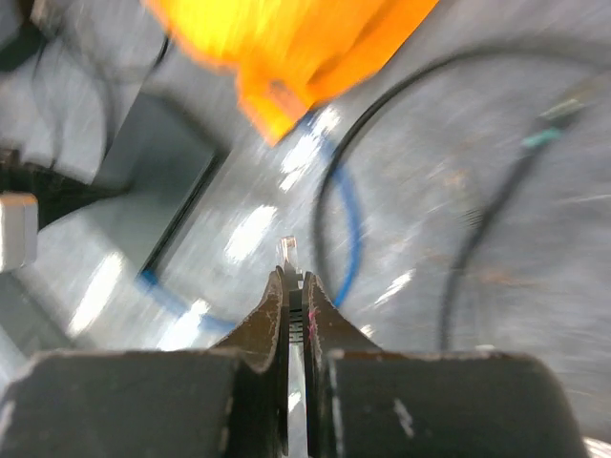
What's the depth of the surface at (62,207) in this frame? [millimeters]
292
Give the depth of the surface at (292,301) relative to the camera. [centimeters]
11.3
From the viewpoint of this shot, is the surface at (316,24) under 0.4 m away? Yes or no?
Yes
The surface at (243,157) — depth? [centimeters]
34.0
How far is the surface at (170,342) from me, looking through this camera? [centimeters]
40.0
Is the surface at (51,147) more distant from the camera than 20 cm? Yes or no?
Yes
